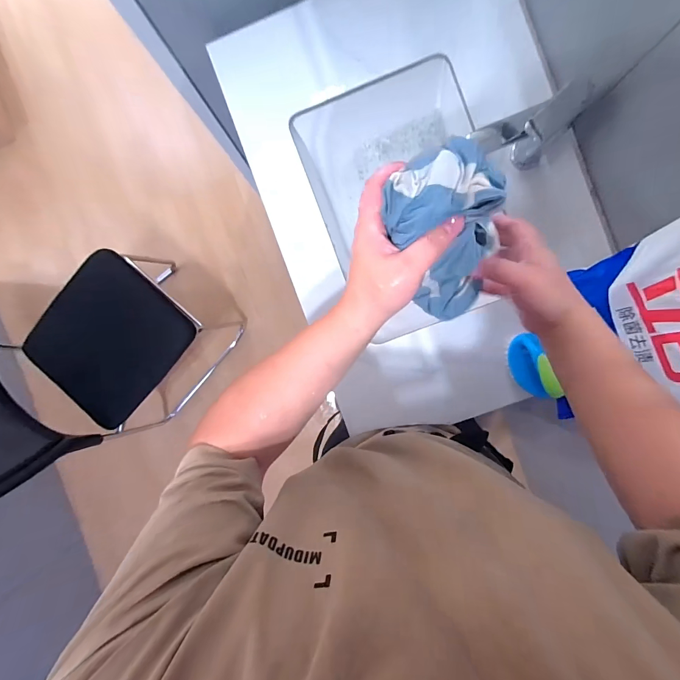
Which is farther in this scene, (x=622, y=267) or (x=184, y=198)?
(x=184, y=198)

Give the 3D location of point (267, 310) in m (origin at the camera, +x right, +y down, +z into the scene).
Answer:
(-0.310, -0.126, 1.482)

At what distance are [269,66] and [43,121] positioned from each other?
4.804 ft

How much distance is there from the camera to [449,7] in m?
0.587

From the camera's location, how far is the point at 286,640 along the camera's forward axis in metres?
0.201

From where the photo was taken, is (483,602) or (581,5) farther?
(581,5)

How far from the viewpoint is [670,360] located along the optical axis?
438 mm

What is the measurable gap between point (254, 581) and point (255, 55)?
77.1 cm

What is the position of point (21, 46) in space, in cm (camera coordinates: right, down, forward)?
(-123.1, -113.7, 134.4)

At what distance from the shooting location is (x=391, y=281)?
0.948 ft

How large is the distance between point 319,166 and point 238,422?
0.552m

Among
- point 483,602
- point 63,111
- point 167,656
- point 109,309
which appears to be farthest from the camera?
point 63,111

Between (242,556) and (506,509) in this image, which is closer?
(242,556)

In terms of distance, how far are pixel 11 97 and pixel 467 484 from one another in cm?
214.7

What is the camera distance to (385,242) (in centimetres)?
29.6

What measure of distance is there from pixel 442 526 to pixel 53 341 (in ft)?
3.941

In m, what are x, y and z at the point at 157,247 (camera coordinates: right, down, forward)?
(-0.783, -0.399, 1.491)

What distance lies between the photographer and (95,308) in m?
1.071

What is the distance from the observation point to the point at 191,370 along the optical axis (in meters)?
1.527

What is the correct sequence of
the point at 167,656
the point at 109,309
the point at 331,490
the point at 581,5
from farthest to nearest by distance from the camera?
the point at 109,309
the point at 581,5
the point at 331,490
the point at 167,656

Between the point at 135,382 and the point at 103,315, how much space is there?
23.5 centimetres

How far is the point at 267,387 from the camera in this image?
1.110 feet

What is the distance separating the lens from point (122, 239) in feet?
4.825
